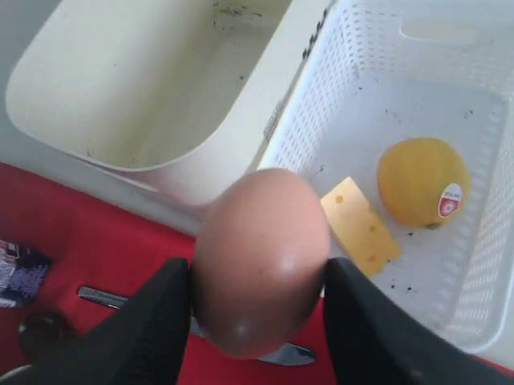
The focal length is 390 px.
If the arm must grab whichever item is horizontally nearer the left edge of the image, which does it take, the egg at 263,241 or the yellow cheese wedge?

the egg

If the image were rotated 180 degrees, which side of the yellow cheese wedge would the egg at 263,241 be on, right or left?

right

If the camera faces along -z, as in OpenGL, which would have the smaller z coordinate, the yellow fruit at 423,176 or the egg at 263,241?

the yellow fruit

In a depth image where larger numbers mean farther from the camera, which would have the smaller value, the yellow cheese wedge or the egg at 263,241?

the egg

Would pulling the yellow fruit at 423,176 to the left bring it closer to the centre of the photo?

yes

